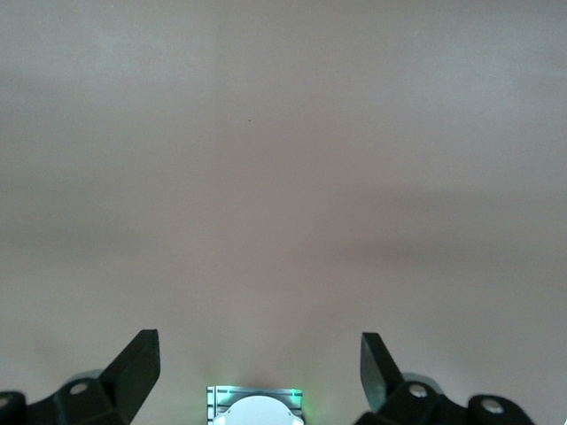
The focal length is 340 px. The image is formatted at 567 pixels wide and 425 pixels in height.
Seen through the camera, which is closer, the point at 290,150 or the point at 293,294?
the point at 290,150

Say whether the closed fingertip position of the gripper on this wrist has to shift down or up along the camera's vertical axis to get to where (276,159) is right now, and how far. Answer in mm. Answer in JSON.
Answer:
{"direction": "up", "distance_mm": 148}

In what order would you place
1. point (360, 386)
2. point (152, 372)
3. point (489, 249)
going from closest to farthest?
point (152, 372), point (489, 249), point (360, 386)

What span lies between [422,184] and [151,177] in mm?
450

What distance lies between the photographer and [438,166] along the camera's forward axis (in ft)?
1.853

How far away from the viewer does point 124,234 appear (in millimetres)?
594

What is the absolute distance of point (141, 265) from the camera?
2.010 feet

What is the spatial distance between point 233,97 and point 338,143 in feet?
0.591

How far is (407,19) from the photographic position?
0.497 metres

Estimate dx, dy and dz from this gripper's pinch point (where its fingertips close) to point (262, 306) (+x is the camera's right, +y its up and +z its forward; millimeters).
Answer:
(-32, -114, 477)

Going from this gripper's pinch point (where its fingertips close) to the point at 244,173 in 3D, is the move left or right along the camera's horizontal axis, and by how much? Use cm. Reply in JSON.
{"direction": "left", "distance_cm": 5.8}

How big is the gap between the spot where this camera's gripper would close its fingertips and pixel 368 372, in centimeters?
5.2

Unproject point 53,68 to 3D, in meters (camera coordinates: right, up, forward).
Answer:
(-0.350, 0.219, 0.511)

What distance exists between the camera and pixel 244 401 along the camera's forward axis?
692 millimetres

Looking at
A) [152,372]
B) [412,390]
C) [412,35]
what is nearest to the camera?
[412,390]

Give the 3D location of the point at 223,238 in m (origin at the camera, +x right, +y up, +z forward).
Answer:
(-0.108, -0.043, 0.599)

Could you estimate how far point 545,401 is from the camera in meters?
0.717

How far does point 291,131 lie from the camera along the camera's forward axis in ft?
1.785

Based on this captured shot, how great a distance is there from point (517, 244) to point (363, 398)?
42.9cm

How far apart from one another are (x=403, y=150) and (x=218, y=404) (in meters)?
0.620

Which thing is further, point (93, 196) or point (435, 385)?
point (435, 385)

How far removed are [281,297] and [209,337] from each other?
16.5 centimetres

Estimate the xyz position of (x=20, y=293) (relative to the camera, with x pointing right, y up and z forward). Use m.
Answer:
(-0.489, -0.147, 0.627)

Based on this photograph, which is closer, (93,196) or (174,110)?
(174,110)

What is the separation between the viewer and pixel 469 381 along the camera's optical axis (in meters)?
0.700

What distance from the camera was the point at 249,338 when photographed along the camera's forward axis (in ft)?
2.171

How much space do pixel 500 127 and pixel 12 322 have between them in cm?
93.4
